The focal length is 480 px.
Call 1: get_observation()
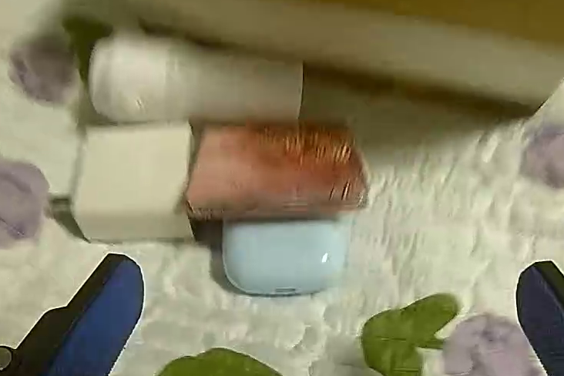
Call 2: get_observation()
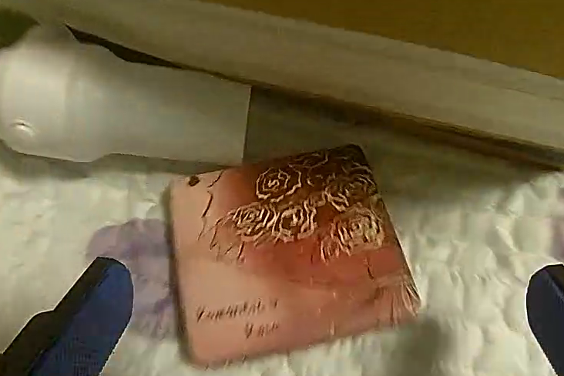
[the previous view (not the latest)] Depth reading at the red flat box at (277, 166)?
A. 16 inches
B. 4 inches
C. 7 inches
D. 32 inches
C
